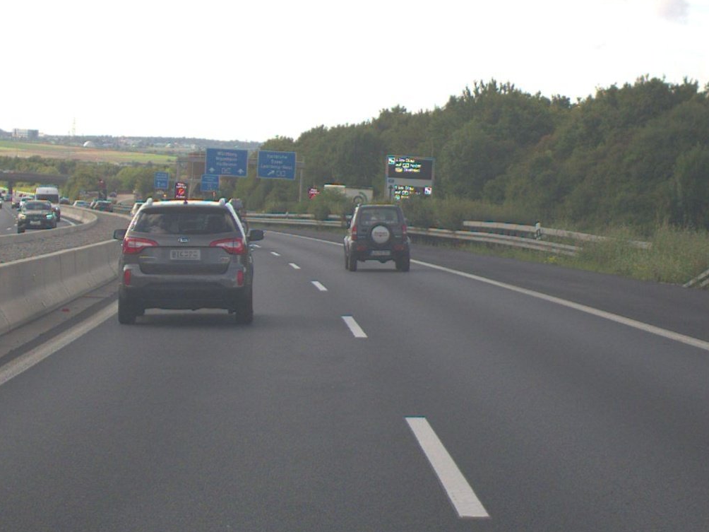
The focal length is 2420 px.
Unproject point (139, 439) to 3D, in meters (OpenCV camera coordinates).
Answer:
(-1.45, 1.16, 16.24)

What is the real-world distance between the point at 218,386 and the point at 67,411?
10.3 feet

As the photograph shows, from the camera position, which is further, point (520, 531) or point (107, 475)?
point (107, 475)

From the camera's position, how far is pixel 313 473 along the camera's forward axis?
1435 cm

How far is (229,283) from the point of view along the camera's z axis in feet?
102

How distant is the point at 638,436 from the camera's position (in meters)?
16.8

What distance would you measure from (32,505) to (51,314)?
69.9 ft

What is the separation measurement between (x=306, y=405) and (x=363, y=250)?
42.0m

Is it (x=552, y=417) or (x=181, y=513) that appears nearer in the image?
(x=181, y=513)

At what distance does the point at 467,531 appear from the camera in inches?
462

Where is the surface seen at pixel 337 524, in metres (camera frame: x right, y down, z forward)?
(-0.09, 1.27, 11.96)

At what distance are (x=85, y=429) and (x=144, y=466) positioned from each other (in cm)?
278

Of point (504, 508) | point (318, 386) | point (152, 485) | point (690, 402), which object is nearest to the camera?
point (504, 508)

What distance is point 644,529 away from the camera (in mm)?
11769

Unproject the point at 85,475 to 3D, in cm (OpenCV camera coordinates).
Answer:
(-157, 121, 1405)

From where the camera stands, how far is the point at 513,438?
16604 mm

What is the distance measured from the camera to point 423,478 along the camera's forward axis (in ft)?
45.9

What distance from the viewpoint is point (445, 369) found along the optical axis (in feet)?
77.6

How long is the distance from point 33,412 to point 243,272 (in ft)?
42.6

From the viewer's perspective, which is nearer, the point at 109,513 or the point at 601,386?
the point at 109,513

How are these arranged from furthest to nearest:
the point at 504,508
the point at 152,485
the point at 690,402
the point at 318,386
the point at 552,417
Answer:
the point at 318,386
the point at 690,402
the point at 552,417
the point at 152,485
the point at 504,508

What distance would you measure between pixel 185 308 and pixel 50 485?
1830 centimetres

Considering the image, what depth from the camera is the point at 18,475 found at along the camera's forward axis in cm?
1388
